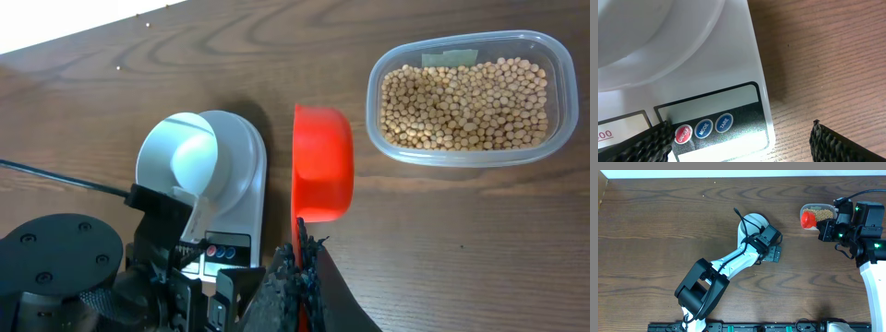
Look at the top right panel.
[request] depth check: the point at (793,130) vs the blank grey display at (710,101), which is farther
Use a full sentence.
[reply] Ranking the point at (793,130) and the blank grey display at (710,101) by depth, the farther comes out as the point at (793,130).
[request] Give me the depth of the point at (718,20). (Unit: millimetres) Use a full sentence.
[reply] The point at (718,20) appears at a camera distance of 88 mm.
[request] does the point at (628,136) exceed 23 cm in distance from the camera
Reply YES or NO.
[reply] NO.
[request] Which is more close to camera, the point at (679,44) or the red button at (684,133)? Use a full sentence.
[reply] In the depth comparison of the point at (679,44) and the red button at (684,133), the closer one is the point at (679,44).
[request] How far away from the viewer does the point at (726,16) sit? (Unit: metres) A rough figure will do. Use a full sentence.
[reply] The camera is separated from the point at (726,16) by 0.09 m.
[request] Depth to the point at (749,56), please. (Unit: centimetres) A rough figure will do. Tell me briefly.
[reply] The depth of the point at (749,56) is 10 cm.
